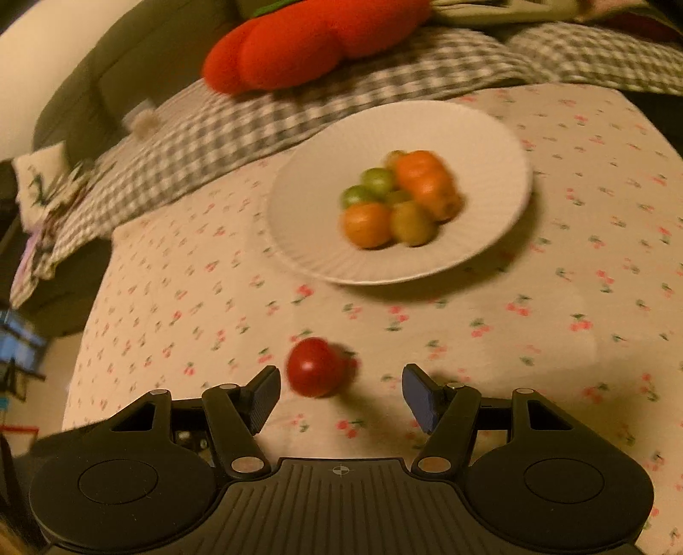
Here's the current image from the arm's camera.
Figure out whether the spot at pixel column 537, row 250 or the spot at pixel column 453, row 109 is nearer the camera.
The spot at pixel column 537, row 250.
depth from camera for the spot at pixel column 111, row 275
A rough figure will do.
Roughly 16 in.
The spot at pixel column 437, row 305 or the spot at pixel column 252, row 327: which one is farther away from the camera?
The spot at pixel column 252, row 327.
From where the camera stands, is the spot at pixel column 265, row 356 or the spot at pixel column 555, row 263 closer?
The spot at pixel column 555, row 263.
